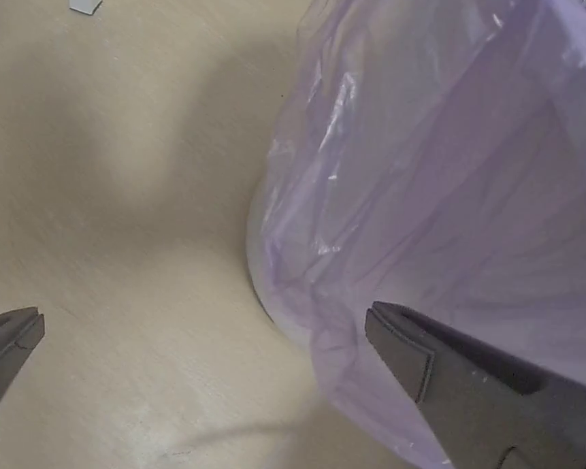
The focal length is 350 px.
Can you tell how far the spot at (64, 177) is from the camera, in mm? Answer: About 217mm.
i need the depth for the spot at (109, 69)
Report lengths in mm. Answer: About 245mm.
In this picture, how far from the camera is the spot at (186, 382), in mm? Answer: About 235mm.
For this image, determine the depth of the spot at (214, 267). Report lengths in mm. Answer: About 258mm.
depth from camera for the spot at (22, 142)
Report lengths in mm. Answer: About 204mm.
